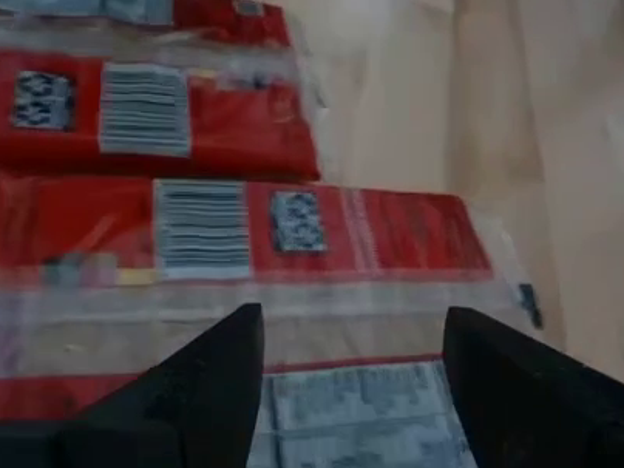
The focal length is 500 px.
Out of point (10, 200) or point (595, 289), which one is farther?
point (595, 289)

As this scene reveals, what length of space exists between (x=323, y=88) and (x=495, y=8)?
0.156 m

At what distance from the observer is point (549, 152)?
9.45 inches

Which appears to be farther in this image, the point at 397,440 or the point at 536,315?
the point at 536,315

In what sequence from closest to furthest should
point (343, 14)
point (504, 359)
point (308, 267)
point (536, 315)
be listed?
point (504, 359), point (308, 267), point (536, 315), point (343, 14)

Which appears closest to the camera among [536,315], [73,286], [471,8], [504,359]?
[504,359]

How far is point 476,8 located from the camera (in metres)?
0.298

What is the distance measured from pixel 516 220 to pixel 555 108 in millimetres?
93

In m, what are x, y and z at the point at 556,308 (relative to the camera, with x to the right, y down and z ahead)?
(0.093, 0.028, 0.188)

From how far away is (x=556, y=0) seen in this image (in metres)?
0.336

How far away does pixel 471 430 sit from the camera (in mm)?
90

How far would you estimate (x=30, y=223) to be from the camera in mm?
140

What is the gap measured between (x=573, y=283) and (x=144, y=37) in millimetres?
191

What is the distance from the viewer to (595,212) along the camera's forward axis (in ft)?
0.741

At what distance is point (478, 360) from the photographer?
8.6 cm

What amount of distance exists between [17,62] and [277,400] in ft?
0.455

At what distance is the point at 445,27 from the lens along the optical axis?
0.906 feet

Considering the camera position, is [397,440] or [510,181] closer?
[397,440]

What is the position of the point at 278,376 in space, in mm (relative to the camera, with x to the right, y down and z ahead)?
(-9, 39, 135)

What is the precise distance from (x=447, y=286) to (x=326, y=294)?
1.72 inches

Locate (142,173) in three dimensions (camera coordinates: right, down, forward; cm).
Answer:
(-5.5, -2.0, 16.3)

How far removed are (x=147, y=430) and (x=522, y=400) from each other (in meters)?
0.053

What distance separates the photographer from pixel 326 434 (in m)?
0.131
